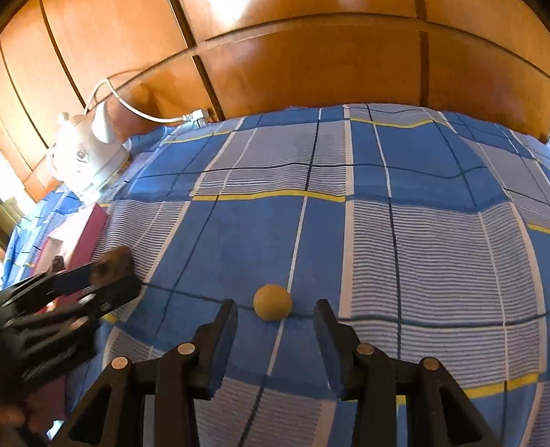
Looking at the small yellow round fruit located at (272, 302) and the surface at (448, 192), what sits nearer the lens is the small yellow round fruit located at (272, 302).
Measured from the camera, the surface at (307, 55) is 11.9 inches away.
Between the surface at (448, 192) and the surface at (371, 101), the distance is 9.7 inches.
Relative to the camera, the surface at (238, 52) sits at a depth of 12.4 inches.
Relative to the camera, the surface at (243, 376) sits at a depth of 4.7 inches.
